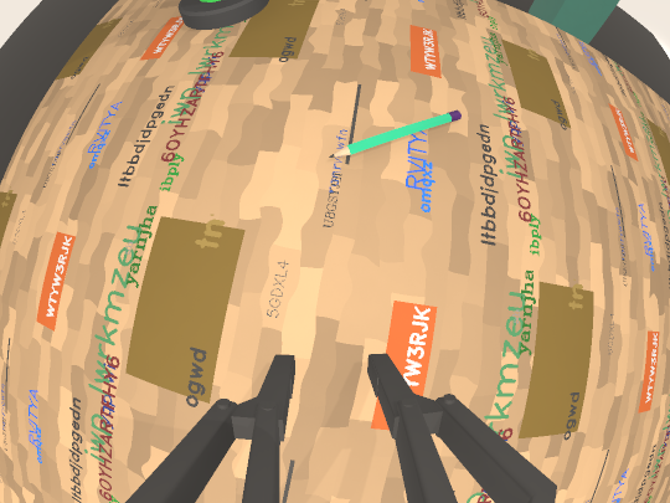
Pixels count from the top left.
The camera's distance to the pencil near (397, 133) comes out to 179 mm.
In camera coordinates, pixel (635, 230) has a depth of 181 mm.
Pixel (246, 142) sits 182 mm from the camera.
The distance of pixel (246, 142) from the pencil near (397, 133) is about 95 mm.
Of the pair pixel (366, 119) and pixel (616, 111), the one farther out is pixel (616, 111).
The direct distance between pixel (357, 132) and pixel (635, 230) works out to 260 mm.
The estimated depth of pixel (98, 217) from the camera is 166 mm.
